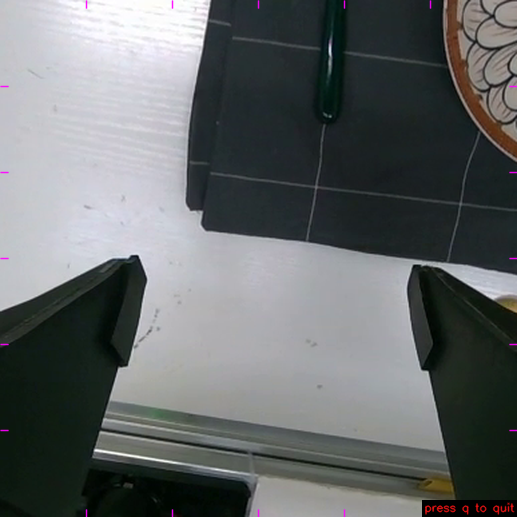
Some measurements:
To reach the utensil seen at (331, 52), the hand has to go right.
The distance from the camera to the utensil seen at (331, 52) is 0.32 meters.
